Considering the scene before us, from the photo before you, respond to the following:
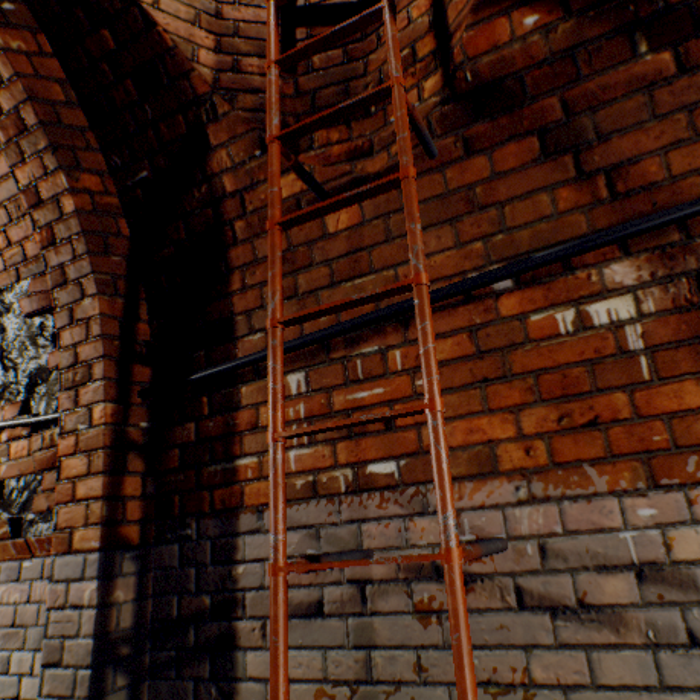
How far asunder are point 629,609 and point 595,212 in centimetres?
110

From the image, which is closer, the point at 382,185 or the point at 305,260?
the point at 382,185

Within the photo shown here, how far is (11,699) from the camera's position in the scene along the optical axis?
6.96 ft

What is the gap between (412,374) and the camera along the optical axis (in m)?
1.60

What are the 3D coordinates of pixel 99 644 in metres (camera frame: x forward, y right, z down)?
(1.70, -0.83, 1.00)

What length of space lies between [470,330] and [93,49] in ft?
6.08

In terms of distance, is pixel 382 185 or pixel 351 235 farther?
pixel 351 235

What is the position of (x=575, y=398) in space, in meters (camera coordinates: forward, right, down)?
(1.33, 0.65, 0.14)

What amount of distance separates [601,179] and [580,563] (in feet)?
3.62

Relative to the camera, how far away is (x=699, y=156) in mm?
1292

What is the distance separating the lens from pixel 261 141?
1.93 metres

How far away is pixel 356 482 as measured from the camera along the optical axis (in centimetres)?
161

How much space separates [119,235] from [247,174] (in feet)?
2.13

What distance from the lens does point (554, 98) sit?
1475 millimetres

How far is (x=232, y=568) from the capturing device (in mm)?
1759

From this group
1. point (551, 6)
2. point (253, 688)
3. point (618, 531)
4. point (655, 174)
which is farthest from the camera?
point (253, 688)

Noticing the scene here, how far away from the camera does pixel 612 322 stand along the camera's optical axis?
1.33 metres

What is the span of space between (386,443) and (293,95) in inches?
55.4

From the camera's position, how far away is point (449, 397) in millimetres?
1518

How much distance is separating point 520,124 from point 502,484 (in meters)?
1.12

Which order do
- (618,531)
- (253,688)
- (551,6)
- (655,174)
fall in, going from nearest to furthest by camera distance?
1. (618,531)
2. (655,174)
3. (551,6)
4. (253,688)

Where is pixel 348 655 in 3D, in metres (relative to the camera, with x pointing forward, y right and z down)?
(1.46, 0.00, 0.94)

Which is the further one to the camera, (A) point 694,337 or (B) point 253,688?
(B) point 253,688
